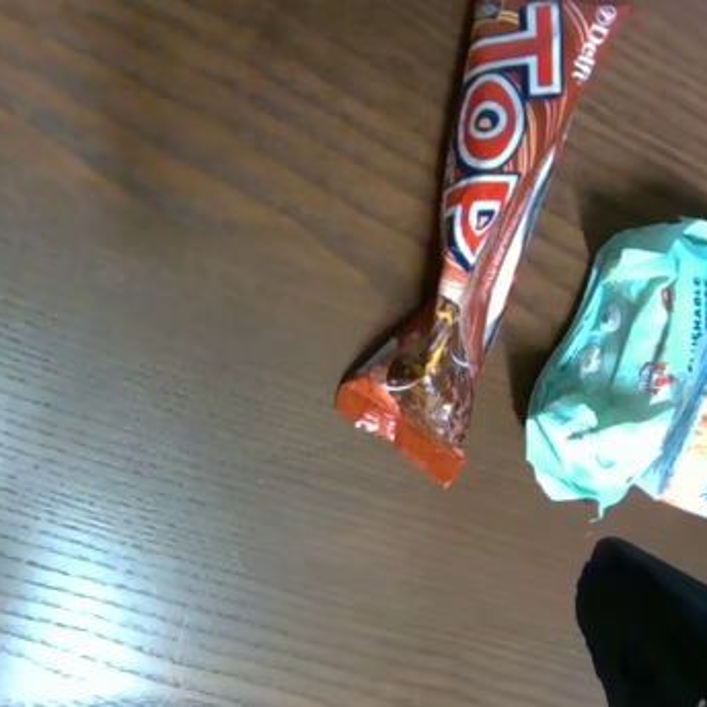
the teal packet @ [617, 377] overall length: 0.114 m
